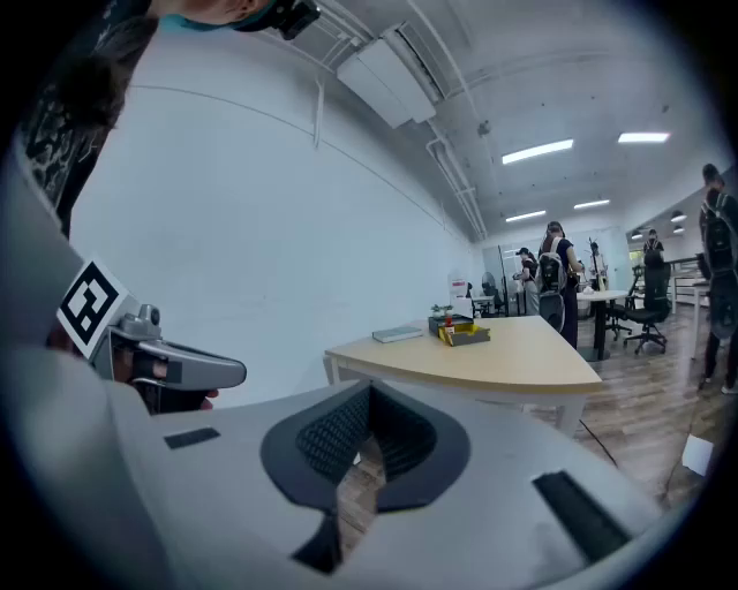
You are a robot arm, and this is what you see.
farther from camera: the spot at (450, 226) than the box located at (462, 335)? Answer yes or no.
yes
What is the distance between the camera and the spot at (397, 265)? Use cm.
Looks like 157.5cm.
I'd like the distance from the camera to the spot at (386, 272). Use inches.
Approximately 56.6in.
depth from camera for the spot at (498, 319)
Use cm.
Maybe 108.8cm.
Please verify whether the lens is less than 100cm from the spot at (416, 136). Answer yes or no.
no
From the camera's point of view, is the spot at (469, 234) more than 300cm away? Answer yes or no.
yes
